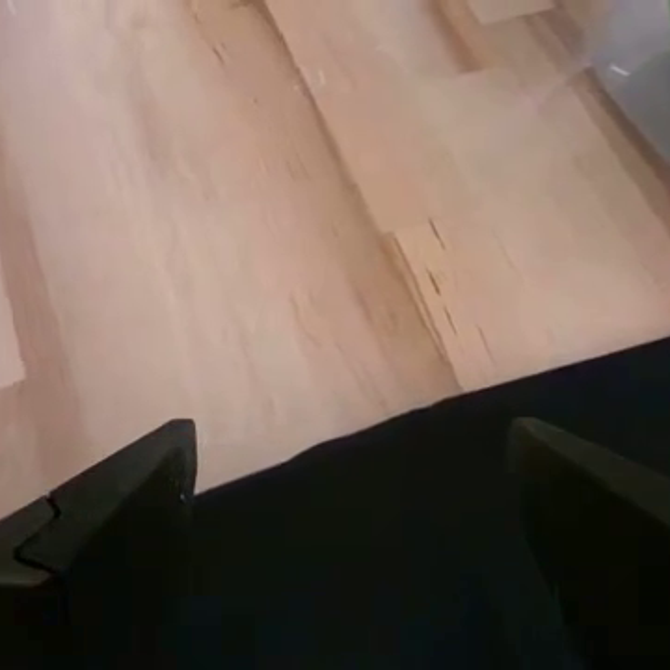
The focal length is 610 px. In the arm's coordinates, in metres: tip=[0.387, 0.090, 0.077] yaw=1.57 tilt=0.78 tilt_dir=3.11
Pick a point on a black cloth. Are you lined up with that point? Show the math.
Black cloth: at (367, 570)
Spot straight below the gripper: (336, 509)
Error right in the picture ≈ 0.009 m
Error up in the picture ≈ -0.017 m
Picture right, in the arm's axes = (cos(yaw), sin(yaw)) = (cos(1.57), sin(1.57)) = (0.001, 1.000)
Picture up, in the arm's axes = (-sin(yaw), cos(yaw)) = (-1.000, 0.001)
Move = error right × picture right + error up × picture up = 0.009 × (0.001, 1.000) + (-0.017) × (-1.000, 0.001) = (0.017, 0.009) m
New position = tip + move = (0.387, 0.090) + (0.017, 0.009) = (0.404, 0.099) m
Distance to move = √(0.017² + 0.009²) = 0.019 m
Lined up (within 0.02 m)? 0.019 < 0.02, so yes
